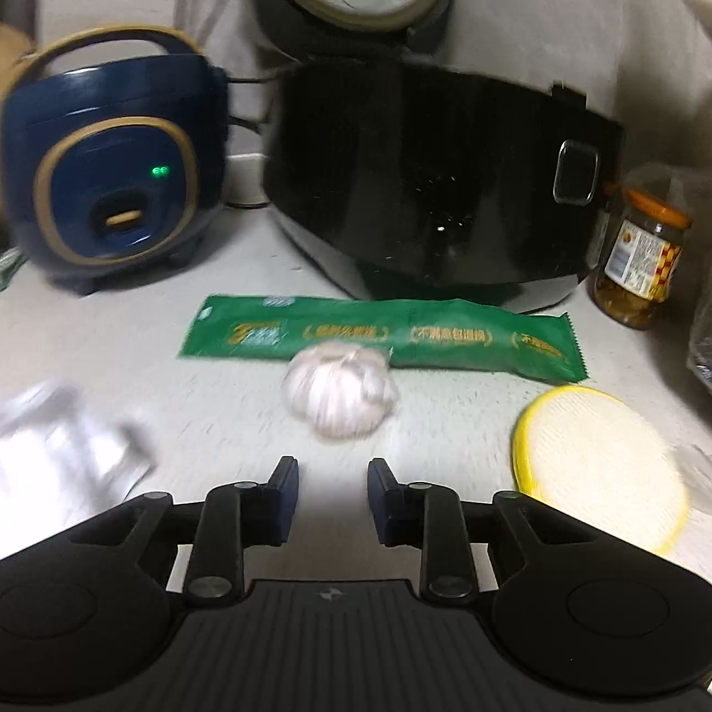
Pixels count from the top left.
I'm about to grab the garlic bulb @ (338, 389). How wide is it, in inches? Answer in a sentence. The width across the garlic bulb @ (338, 389) works out to 2.0 inches.
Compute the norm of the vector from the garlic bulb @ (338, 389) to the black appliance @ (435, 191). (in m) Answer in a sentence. A straight line from the garlic bulb @ (338, 389) to the black appliance @ (435, 191) would be 0.125 metres long.
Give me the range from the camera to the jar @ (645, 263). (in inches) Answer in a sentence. In this image, the depth of the jar @ (645, 263) is roughly 10.2 inches.
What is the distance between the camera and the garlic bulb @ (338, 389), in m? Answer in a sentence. The z-distance from the camera to the garlic bulb @ (338, 389) is 0.181 metres.
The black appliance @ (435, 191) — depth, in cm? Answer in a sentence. Seen from the camera, the black appliance @ (435, 191) lies at a depth of 21.0 centimetres.
